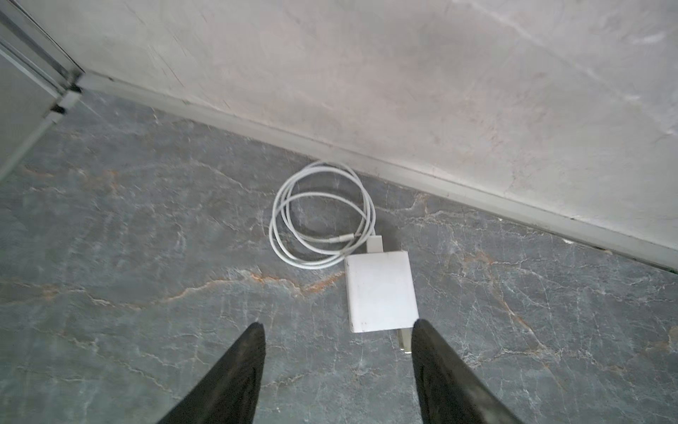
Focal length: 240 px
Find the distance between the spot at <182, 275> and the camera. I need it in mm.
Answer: Around 197 millimeters.
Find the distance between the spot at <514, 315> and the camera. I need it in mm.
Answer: Around 198 millimeters.
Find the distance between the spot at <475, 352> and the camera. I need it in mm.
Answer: Around 187 millimeters.
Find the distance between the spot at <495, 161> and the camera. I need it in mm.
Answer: Around 216 millimeters.
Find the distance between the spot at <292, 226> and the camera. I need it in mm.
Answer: Around 210 millimeters.
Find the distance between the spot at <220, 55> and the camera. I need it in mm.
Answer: Around 206 millimeters.
